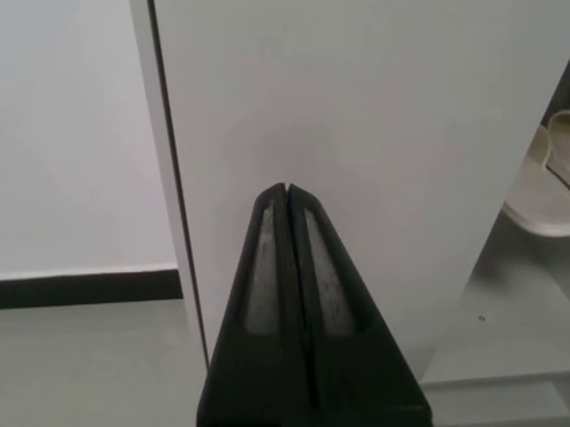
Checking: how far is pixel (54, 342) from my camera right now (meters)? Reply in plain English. In this image, the depth of pixel (54, 342) is roughly 0.705 m.
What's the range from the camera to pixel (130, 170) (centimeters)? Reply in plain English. Looking through the camera, pixel (130, 170) is about 61.0 cm away.
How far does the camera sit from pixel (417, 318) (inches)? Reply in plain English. From the viewpoint of this photo, pixel (417, 318) is 17.6 in away.
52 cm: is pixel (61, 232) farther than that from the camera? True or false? True
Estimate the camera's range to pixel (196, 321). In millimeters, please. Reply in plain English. From the lens, pixel (196, 321) is about 388 mm away.
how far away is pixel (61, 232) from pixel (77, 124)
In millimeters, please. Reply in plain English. A string stretched from pixel (77, 124) to pixel (61, 232) would measure 193 mm.
